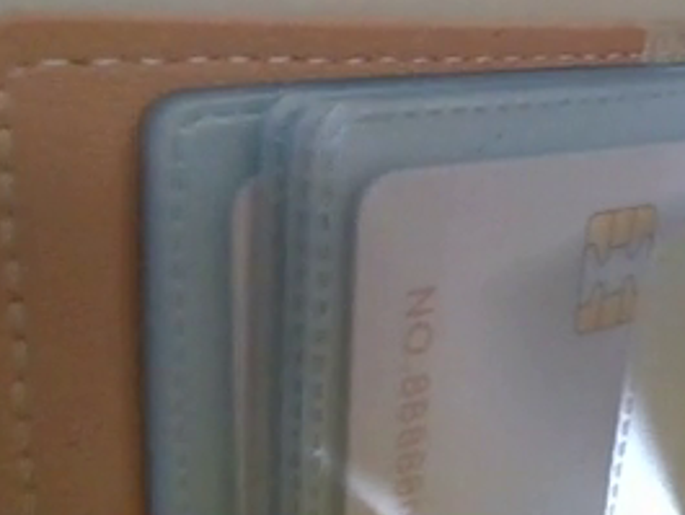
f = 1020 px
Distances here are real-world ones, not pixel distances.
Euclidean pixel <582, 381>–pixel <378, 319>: 2.4 centimetres.
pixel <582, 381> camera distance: 9.1 centimetres.
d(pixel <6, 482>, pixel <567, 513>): 4.9 centimetres.
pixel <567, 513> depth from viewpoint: 9.6 centimetres.
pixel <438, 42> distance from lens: 8.4 centimetres.
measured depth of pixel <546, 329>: 8.6 centimetres.
